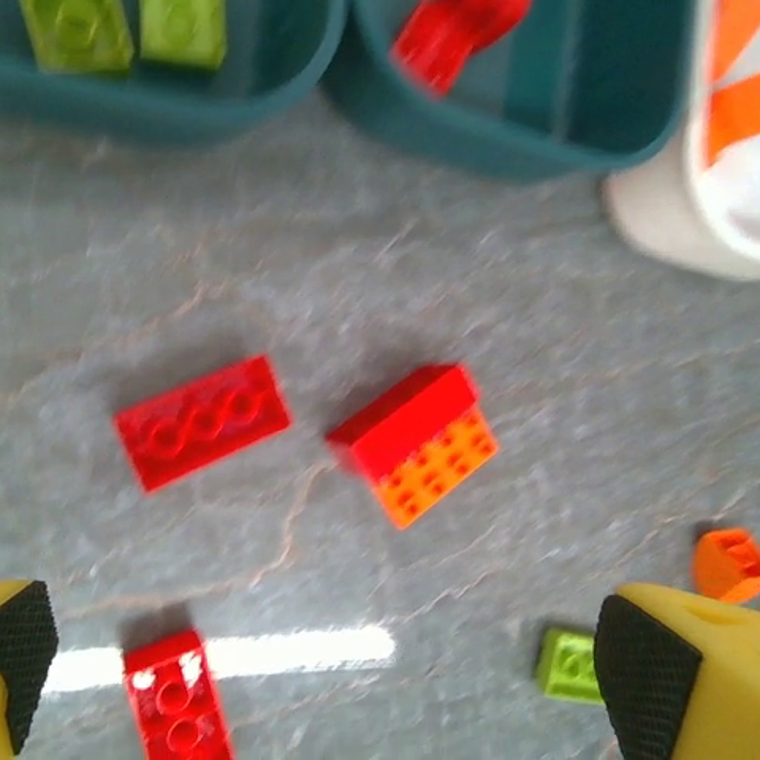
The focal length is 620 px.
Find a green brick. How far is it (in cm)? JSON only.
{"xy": [566, 672], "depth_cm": 31.8}
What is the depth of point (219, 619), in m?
0.27
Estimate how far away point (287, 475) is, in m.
0.28
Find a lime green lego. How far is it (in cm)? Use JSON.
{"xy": [76, 35], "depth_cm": 22.3}
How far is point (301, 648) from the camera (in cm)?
27.8
